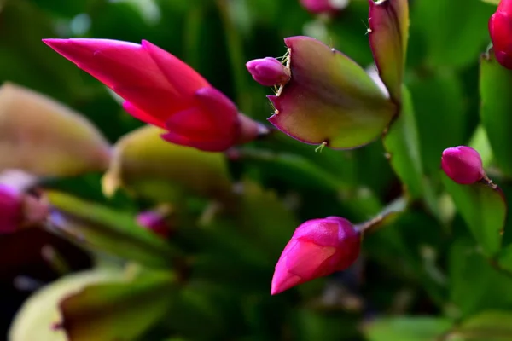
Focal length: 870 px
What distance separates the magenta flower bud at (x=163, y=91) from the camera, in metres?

About 0.20 metres.

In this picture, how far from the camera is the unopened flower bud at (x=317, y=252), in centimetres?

19 centimetres.

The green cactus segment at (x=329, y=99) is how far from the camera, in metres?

I'd estimate 0.20 metres.

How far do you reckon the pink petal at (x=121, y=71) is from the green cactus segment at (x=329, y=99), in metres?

Just about 0.05 metres.

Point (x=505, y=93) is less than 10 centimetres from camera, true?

No

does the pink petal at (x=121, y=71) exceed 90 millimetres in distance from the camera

Yes

